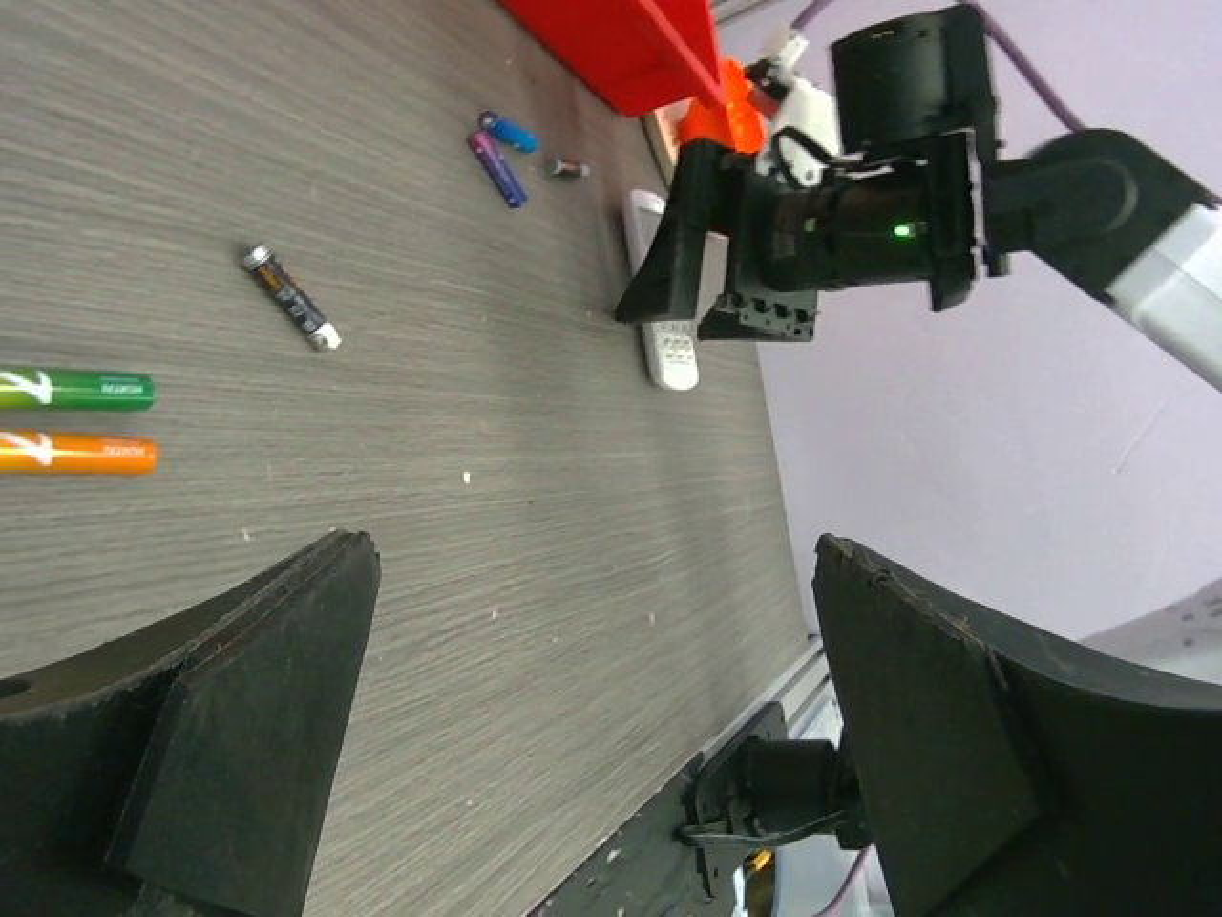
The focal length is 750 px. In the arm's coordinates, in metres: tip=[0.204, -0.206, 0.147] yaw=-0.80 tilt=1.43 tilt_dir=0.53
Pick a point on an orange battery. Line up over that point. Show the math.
Orange battery: at (27, 453)
Where the gripper would land: (184, 624)
Error right in the picture ≈ -0.053 m
Error up in the picture ≈ 0.030 m
Picture right, in the arm's axes = (cos(yaw), sin(yaw)) = (cos(-0.80), sin(-0.80)) = (0.697, -0.717)
Picture up, in the arm's axes = (-sin(yaw), cos(yaw)) = (0.717, 0.697)
Move = error right × picture right + error up × picture up = -0.053 × (0.697, -0.717) + 0.030 × (0.717, 0.697) = (-0.015, 0.059) m
Target = tip + move = (0.204, -0.206) + (-0.015, 0.059) = (0.189, -0.147) m
Length of the move = √((-0.015)² + 0.059²) = 0.061 m
Lined up before moving (within 0.02 m)? 0.061 ≥ 0.02, so no
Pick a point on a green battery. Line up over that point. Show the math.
Green battery: at (27, 390)
Where the gripper would land: (184, 624)
Error right in the picture ≈ -0.058 m
Error up in the picture ≈ 0.045 m
Picture right, in the arm's axes = (cos(yaw), sin(yaw)) = (cos(-0.80), sin(-0.80)) = (0.697, -0.717)
Picture up, in the arm's axes = (-sin(yaw), cos(yaw)) = (0.717, 0.697)
Move = error right × picture right + error up × picture up = -0.058 × (0.697, -0.717) + 0.045 × (0.717, 0.697) = (-0.008, 0.073) m
Target = tip + move = (0.204, -0.206) + (-0.008, 0.073) = (0.196, -0.133) m
Length of the move = √((-0.008)² + 0.073²) = 0.073 m
Lined up before moving (within 0.02 m)? 0.073 ≥ 0.02, so no
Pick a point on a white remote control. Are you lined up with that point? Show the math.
White remote control: at (669, 342)
Where the gripper would land: (184, 624)
Error right in the picture ≈ 0.295 m
Error up in the picture ≈ 0.250 m
Picture right, in the arm's axes = (cos(yaw), sin(yaw)) = (cos(-0.80), sin(-0.80)) = (0.697, -0.717)
Picture up, in the arm's axes = (-sin(yaw), cos(yaw)) = (0.717, 0.697)
Move = error right × picture right + error up × picture up = 0.295 × (0.697, -0.717) + 0.250 × (0.717, 0.697) = (0.385, -0.037) m
Target = tip + move = (0.204, -0.206) + (0.385, -0.037) = (0.589, -0.243) m
Length of the move = √(0.385² + (-0.037)²) = 0.387 m
Lined up (within 0.02 m)? 0.387 ≥ 0.02, so no
